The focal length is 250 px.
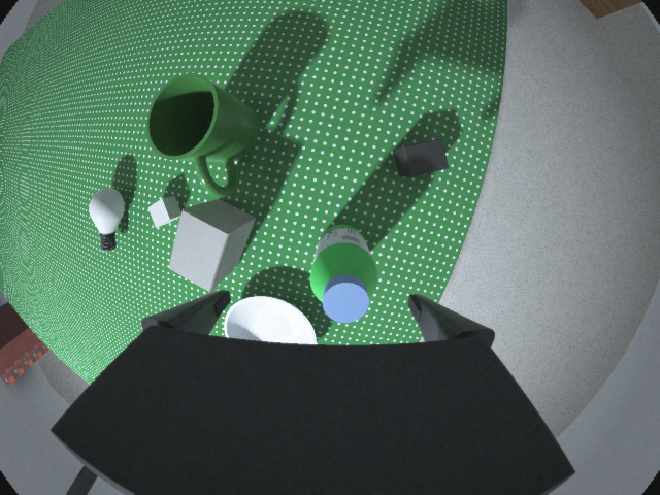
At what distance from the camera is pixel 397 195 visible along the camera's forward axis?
0.253 m

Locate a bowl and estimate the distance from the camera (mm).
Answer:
[268,322], 298 mm

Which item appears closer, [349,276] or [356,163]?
[349,276]

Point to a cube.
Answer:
[165,210]

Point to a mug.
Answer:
(190,123)

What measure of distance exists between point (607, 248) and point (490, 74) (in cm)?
203.1

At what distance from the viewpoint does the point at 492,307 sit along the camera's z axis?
1.117m

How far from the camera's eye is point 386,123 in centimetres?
23.1

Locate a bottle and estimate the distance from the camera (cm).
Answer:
(343,273), 16.6 cm

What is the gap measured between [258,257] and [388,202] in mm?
157

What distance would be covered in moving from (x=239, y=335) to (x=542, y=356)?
2092mm

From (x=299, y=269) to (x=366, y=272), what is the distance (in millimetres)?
122

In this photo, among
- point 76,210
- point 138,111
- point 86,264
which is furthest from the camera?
point 86,264

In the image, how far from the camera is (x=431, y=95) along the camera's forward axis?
0.219m

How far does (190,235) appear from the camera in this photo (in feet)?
0.634

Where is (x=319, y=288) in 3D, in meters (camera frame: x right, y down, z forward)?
(-0.008, 0.030, 0.178)

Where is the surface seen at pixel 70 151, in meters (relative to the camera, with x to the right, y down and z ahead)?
(-0.447, -0.166, 0.232)

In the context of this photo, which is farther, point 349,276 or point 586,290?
point 586,290

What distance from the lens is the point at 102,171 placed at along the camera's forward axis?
24.6cm

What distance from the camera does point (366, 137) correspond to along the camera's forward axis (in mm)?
236

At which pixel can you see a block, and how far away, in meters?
[209,242], 0.195 meters

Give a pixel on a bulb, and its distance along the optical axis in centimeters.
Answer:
[107, 216], 22.2 centimeters

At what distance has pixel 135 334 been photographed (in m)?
0.327
